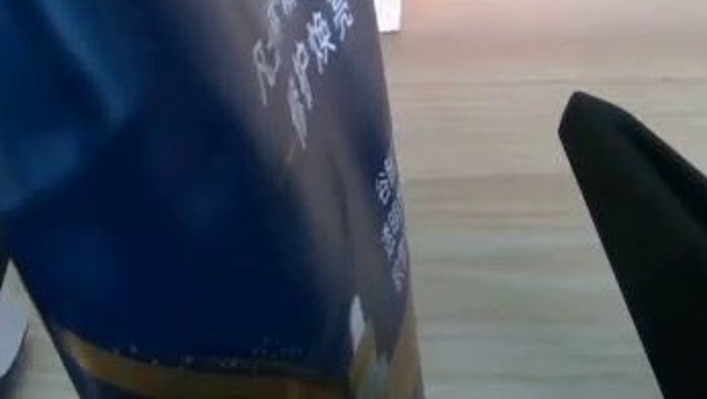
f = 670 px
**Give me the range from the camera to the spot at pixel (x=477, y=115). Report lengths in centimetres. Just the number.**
27.4

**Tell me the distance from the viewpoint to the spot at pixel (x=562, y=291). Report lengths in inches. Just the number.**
8.2

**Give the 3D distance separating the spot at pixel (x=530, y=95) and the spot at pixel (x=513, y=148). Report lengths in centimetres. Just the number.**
3.7

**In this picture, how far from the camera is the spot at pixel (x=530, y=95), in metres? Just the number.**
0.284

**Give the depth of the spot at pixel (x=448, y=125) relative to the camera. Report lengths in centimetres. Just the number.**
27.1

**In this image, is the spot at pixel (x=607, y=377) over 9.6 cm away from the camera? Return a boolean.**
true

